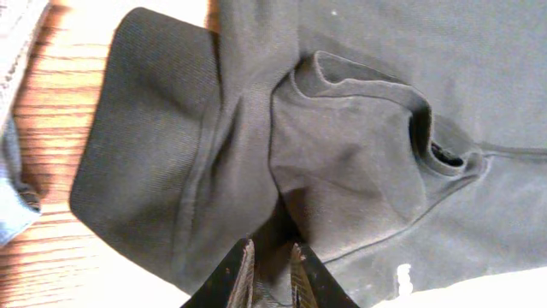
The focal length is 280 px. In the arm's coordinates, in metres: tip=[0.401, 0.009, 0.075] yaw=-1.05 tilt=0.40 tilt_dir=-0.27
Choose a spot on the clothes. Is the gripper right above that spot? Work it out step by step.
Clothes: at (359, 128)
Spot straight below the gripper: (236, 189)
Error right in the picture ≈ 0.081 m
Error up in the picture ≈ 0.035 m
Picture right, in the arm's axes = (cos(yaw), sin(yaw)) = (cos(-1.05), sin(-1.05)) = (0.498, -0.867)
Picture up, in the arm's axes = (-sin(yaw), cos(yaw)) = (0.867, 0.498)
Move = error right × picture right + error up × picture up = 0.081 × (0.498, -0.867) + 0.035 × (0.867, 0.498) = (0.071, -0.053) m
New position = tip + move = (0.401, 0.009) + (0.071, -0.053) = (0.472, -0.044) m
Distance to move = √(0.071² + (-0.053)²) = 0.089 m
Lined up (within 0.02 m)? 0.089 ≥ 0.02, so no
